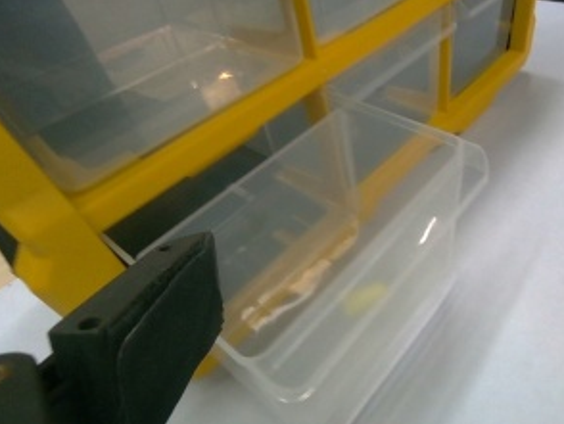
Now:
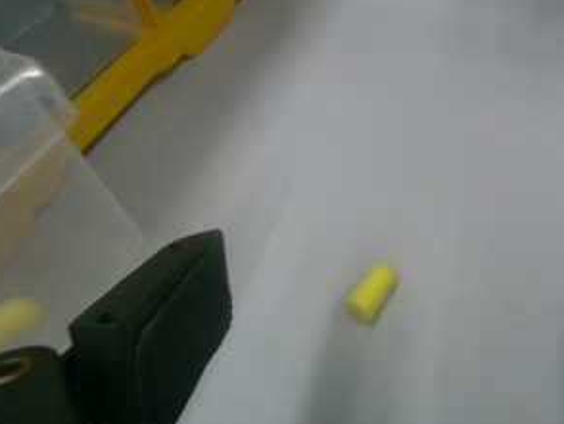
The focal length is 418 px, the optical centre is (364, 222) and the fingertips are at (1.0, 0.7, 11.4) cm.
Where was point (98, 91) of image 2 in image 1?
[406, 153]
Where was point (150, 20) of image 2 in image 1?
[443, 106]
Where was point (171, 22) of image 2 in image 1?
[455, 108]
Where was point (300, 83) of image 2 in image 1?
[547, 165]
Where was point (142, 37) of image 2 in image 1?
[435, 118]
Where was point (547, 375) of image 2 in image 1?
out of view
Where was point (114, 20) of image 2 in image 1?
[415, 104]
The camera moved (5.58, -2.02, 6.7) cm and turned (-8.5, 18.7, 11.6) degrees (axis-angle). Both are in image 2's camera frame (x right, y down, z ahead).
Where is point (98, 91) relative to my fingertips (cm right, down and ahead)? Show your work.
Same point in image 1: (406, 153)
Lens distortion: small
Corrected for the turn = (406, 153) rotated by (8.5, -18.7, -11.6) degrees = (245, 91)
Disparity in x = 245 − 98 = 147 px
Pixels from centre = 245 − 364 = -119 px
Depth = (focal length × move right − pixels from centre × move ahead) / disparity = (418 × 5.58 − (-119) × 6.7) / 147 = (2332.44 − (-797.3)) / 147 = 3129.74 / 147 = 21.3 cm
Right of the camera ≈ -13.7 cm
Down from the camera ≈ -6.8 cm
From the fingertips = (right, down, depth) − fingertips = (-13.7, -6.8, 21.3) − (1.0, 0.7, 11.4) = (-14.7, -7.5, 9.9) cm
Between the fingers? no
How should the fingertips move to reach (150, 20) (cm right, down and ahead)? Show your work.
Same point in image 1: (443, 106)
Lens distortion: small
Corrected for the turn = (443, 106) rotated by (8.5, -18.7, -11.6) degrees = (273, 35)
Disparity in x = 273 − 150 = 123 px
Pixels from centre = 273 − 364 = -91 px
Depth = (focal length × move right − pixels from centre × move ahead) / disparity = (418 × 5.58 − (-91) × 6.7) / 123 = (2332.44 − (-609.7)) / 123 = 2942.14 / 123 = 23.9 cm
Right of the camera ≈ -12.4 cm
Down from the camera ≈ -11.7 cm
From the fingertips = (right, down, depth) − fingertips = (-12.4, -11.7, 23.9) − (1.0, 0.7, 11.4) = (-13.4, -12.4, 12.5) cm
Between the fingers? no
